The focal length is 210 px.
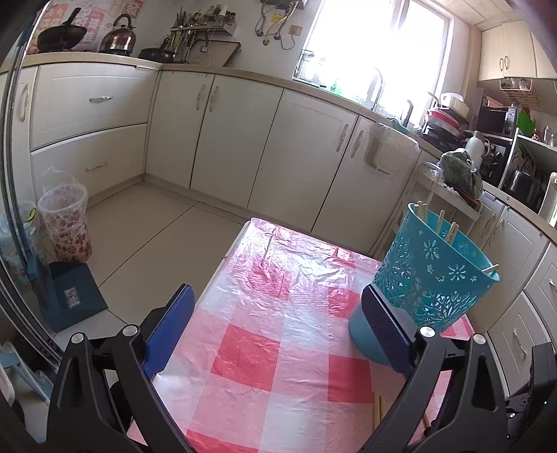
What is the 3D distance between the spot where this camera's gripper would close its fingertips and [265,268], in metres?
0.148

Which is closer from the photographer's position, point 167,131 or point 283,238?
point 283,238

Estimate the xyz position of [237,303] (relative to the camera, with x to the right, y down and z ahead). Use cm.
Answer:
(-4.2, 8.1, 21.4)

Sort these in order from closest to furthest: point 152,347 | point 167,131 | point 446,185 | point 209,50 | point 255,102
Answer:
point 152,347 < point 446,185 < point 255,102 < point 167,131 < point 209,50

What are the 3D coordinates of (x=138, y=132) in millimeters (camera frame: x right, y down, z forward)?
(-797, -536, 956)

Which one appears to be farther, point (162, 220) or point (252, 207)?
point (252, 207)

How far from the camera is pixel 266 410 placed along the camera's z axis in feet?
0.413

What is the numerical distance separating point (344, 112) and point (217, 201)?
0.825 m

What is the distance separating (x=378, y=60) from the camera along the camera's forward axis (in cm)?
111.3

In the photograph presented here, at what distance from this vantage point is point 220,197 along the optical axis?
3.828ft

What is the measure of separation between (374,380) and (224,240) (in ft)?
2.995

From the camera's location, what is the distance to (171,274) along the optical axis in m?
0.725

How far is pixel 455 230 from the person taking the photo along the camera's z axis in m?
0.198

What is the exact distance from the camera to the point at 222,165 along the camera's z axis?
1076 mm

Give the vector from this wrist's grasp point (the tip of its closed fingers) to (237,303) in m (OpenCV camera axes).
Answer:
(-0.041, 0.047, 0.084)

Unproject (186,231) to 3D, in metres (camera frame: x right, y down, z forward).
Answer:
(-0.435, 0.023, 0.963)

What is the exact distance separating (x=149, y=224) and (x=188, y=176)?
14.77 inches

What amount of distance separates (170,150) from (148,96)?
370mm

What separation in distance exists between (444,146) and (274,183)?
3.763 ft

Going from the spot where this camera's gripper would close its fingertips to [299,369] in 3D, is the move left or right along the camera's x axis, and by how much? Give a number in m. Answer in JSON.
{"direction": "right", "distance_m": 0.021}

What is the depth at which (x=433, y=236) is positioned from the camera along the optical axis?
137 millimetres

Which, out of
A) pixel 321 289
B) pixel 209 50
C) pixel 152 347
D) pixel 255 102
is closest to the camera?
pixel 152 347

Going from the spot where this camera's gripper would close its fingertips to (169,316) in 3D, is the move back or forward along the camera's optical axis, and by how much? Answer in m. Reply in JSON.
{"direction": "back", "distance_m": 0.050}

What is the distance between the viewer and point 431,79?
3.476ft

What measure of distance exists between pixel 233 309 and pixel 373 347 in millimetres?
160

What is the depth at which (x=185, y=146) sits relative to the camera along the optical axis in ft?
3.455

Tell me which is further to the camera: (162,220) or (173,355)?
(162,220)
